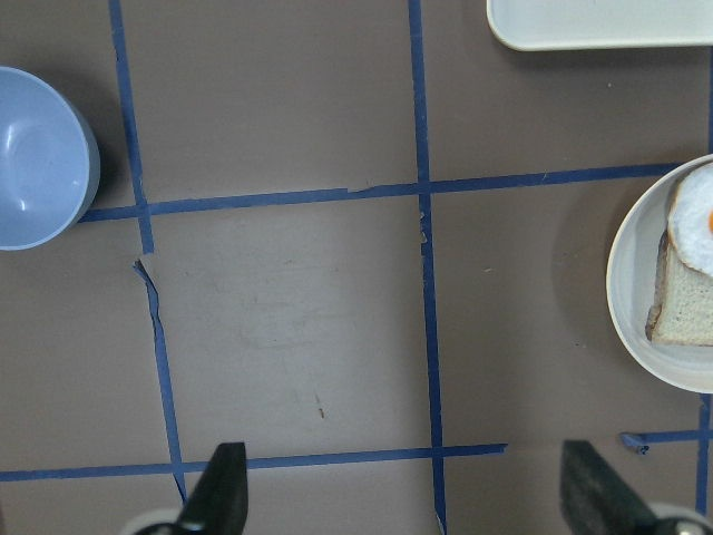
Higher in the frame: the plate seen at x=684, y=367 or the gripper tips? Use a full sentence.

In the frame, the plate seen at x=684, y=367 appears higher than the gripper tips.

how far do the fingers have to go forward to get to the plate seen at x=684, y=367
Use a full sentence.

Projected onto the approach axis, the distance from the fingertips to the plate seen at x=684, y=367 comes to 28.1 centimetres.

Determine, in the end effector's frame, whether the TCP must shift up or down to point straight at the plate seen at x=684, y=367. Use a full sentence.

In the gripper's own frame, the vertical direction toward the plate seen at x=684, y=367 is down.

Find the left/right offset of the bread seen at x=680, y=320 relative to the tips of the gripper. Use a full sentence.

The horizontal offset in the image from the tool tip to the bread seen at x=680, y=320 is 25.3 centimetres right.

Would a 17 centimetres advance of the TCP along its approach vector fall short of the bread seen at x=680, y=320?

Yes.

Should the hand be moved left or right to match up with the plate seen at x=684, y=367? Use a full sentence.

From the hand's current position, the plate seen at x=684, y=367 is to the right.

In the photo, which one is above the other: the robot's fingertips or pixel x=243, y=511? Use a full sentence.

In the photo, the robot's fingertips are above pixel x=243, y=511.

